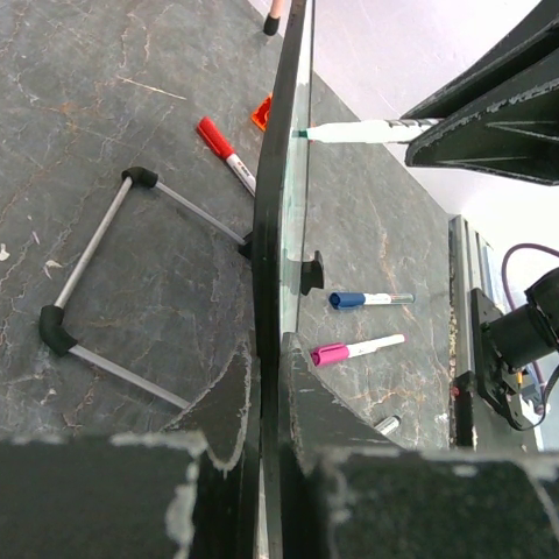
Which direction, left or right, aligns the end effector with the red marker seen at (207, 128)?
left
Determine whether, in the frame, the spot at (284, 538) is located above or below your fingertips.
below
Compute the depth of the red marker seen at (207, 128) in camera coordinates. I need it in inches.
17.0 inches
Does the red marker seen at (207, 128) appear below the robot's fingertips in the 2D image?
no
